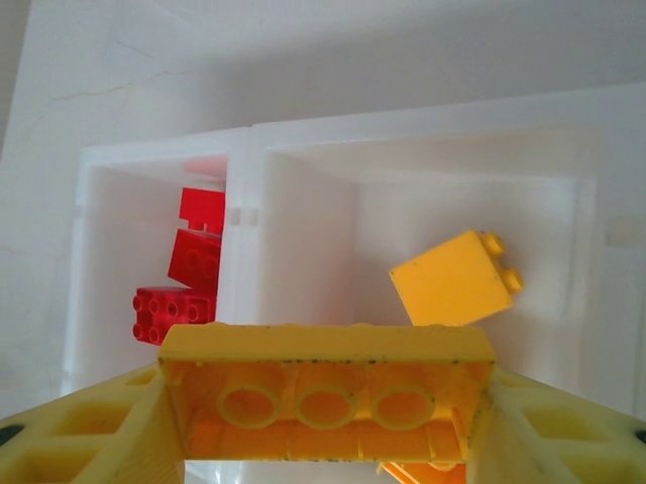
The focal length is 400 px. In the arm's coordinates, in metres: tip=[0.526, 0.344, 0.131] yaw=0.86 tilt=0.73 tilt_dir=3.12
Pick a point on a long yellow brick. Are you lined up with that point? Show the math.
Long yellow brick: at (326, 368)
Going straight down, the gripper lands at: (326, 383)
Gap right in the image ≈ 0.008 m
Gap up in the image ≈ 0.008 m
Image right, in the arm's axes = (cos(yaw), sin(yaw)) = (cos(0.86), sin(0.86)) = (0.652, 0.758)
Image up, in the arm's axes = (-sin(yaw), cos(yaw)) = (-0.758, 0.652)
Move = gap right × image right + gap up × image up = 0.008 × (0.652, 0.758) + 0.008 × (-0.758, 0.652) = (-0.001, 0.011) m
New position = tip + move = (0.526, 0.344) + (-0.001, 0.011) = (0.525, 0.355) m
Distance to move = √((-0.001)² + 0.011²) = 0.011 m
Lined up (within 0.02 m)? 0.011 < 0.02, so yes
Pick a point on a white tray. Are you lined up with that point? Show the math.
White tray: at (251, 161)
Going straight down, the gripper lands at: (326, 383)
Gap right in the image ≈ -0.051 m
Gap up in the image ≈ 0.068 m
Image right, in the arm's axes = (cos(yaw), sin(yaw)) = (cos(0.86), sin(0.86)) = (0.652, 0.758)
Image up, in the arm's axes = (-sin(yaw), cos(yaw)) = (-0.758, 0.652)
Move = gap right × image right + gap up × image up = -0.051 × (0.652, 0.758) + 0.068 × (-0.758, 0.652) = (-0.085, 0.006) m
New position = tip + move = (0.526, 0.344) + (-0.085, 0.006) = (0.441, 0.350) m
Distance to move = √((-0.085)² + 0.006²) = 0.085 m
Lined up (within 0.02 m)? 0.085 ≥ 0.02, so no
